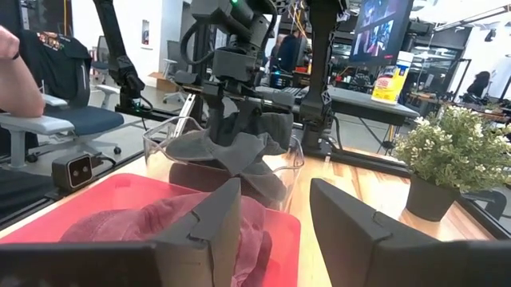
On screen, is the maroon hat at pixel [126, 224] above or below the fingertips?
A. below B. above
A
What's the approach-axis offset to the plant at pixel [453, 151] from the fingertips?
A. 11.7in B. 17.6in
A
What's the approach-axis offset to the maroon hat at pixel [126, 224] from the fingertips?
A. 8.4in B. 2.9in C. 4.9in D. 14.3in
C
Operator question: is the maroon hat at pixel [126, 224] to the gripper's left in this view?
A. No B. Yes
B
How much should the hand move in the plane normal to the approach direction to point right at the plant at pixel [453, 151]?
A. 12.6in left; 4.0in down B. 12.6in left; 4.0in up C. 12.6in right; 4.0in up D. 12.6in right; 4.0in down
D
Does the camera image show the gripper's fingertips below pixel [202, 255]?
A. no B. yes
A
